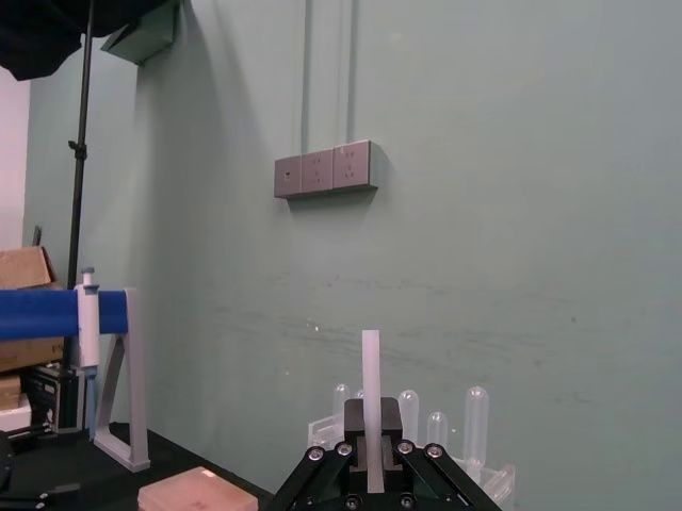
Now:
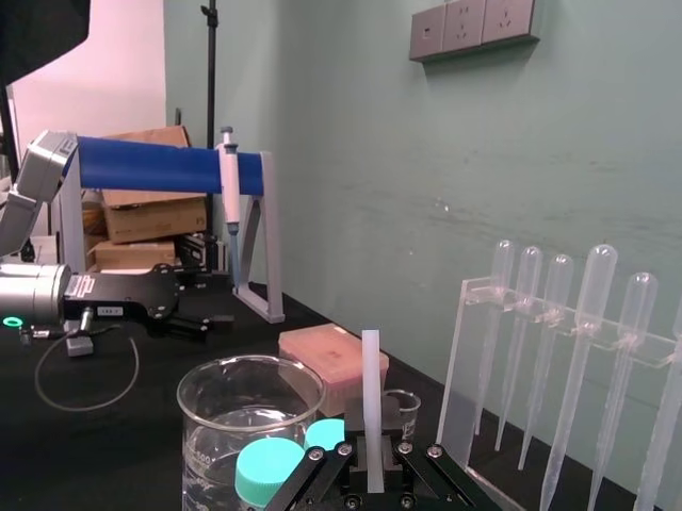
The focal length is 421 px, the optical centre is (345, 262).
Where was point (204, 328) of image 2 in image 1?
[40, 505]
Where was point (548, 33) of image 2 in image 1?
[384, 183]
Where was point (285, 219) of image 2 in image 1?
[157, 343]
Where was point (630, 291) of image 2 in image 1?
[429, 428]
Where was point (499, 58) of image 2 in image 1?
[348, 199]
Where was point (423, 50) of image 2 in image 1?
[285, 190]
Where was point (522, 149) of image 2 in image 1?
[375, 275]
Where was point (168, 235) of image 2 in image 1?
[14, 369]
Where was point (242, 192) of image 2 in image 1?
[103, 332]
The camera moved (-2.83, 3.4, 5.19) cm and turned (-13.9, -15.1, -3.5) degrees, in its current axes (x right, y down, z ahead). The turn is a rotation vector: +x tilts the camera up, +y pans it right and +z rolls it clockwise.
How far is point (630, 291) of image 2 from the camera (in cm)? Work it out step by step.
Match in image 1: (429, 428)
Lens distortion: small
With the camera's turn undone = (429, 428) rotated by (13.9, 15.1, 3.5) degrees = (536, 335)
Shift in x = 536 - 630 = -94 px
Pixels from centre = 536 - 345 = 191 px
Depth = (focal length * move right - pixels from centre * move ahead) / shift = (421 * (-2.83) - 191 * 5.19) / (-94) = (-1191.43 - 991.29) / (-94) = -2182.72 / (-94) = 23.2 cm
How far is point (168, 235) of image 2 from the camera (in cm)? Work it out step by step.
Match in image 1: (14, 369)
Lens distortion: small
With the camera's turn undone = (14, 369) rotated by (13.9, 15.1, 3.5) degrees = (169, 243)
Shift in y = 243 - 235 = 8 px, too small to triangulate
Depth by eye ~ 180.1 cm
